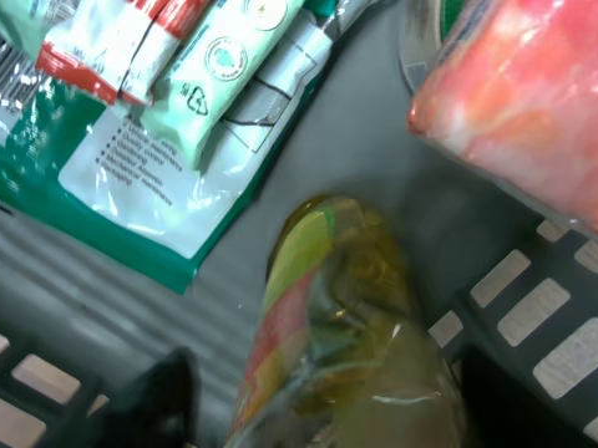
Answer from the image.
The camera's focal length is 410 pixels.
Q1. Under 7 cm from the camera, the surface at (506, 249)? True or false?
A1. False.

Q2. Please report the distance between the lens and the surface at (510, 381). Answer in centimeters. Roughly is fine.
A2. 7

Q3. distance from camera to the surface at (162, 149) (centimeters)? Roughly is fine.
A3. 15

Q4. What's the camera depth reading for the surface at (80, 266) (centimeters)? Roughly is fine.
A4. 19

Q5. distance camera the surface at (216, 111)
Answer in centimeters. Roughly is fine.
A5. 13

